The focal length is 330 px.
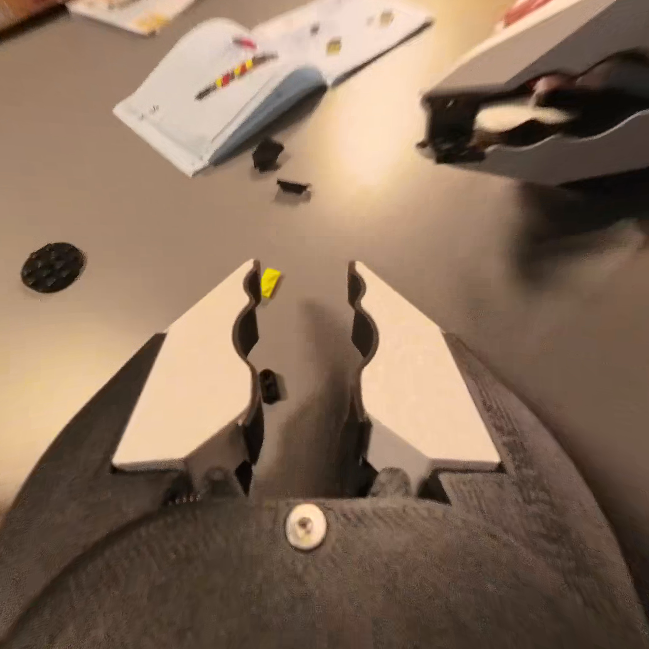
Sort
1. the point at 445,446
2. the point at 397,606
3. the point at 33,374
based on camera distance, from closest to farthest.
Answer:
the point at 397,606
the point at 445,446
the point at 33,374

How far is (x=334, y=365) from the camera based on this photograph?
16.4cm

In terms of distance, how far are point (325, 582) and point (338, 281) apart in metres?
0.146

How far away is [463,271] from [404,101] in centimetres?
14.9

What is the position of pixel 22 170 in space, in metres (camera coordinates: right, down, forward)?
(-0.207, -0.106, 0.211)

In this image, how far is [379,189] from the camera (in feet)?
0.677

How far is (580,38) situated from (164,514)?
169 millimetres

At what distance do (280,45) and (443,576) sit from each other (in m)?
0.348

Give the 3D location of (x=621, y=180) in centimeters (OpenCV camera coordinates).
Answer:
(13.2, -6.6, 15.1)

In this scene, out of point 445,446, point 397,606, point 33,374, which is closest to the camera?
point 397,606

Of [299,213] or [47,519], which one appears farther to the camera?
[299,213]

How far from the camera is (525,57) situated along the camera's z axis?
106 millimetres

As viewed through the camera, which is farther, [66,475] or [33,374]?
[33,374]

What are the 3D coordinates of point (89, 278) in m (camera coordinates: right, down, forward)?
(-0.132, -0.027, 0.181)

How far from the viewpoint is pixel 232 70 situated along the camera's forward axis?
21.9 centimetres

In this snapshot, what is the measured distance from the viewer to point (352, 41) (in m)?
0.266

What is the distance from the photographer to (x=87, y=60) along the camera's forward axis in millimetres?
261

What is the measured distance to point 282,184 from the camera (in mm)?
200

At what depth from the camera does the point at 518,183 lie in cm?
20.8

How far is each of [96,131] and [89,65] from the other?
9.0 cm

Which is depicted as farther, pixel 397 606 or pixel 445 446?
pixel 445 446

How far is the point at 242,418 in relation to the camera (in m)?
0.071

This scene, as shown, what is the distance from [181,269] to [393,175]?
0.472ft
